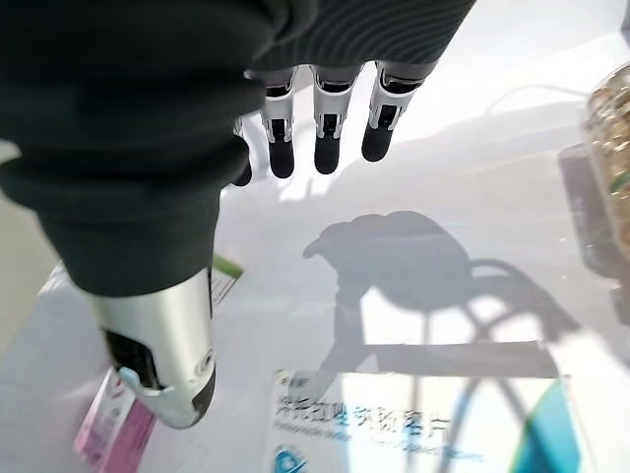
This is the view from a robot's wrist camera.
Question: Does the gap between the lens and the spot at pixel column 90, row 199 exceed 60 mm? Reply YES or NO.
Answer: NO

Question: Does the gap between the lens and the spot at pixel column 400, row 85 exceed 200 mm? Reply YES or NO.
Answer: NO

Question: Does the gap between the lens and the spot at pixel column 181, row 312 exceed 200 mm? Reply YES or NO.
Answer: NO

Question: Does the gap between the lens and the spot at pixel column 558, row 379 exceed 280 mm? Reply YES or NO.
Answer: NO

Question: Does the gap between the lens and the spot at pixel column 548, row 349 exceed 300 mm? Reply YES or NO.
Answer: NO

